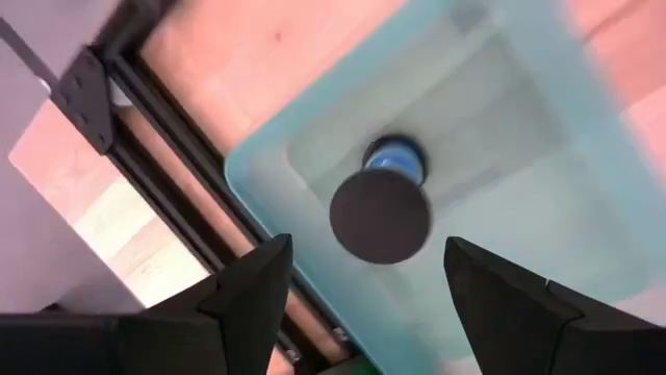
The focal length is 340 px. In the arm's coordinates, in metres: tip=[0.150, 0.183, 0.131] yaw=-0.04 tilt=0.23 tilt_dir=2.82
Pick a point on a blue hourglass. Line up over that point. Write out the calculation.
Blue hourglass: pixel (381, 214)
Where the gripper would land: (380, 207)
Offset right in the picture ≈ 0.000 m
Offset up in the picture ≈ -0.003 m
Picture right, in the arm's axes = (cos(yaw), sin(yaw)) = (cos(-0.04), sin(-0.04)) = (0.999, -0.040)
Picture up, in the arm's axes = (-sin(yaw), cos(yaw)) = (0.040, 0.999)
Move = offset right · picture right + offset up · picture up = 0.000 · (0.999, -0.040) + (-0.003) · (0.040, 0.999) = (0.000, -0.003) m
New position = tip + move = (0.150, 0.183) + (0.000, -0.003) = (0.150, 0.180) m
Length of the move = √(0.000² + (-0.003)²) = 0.003 m
Lined up before the move (within 0.02 m)? 0.003 < 0.02, so yes
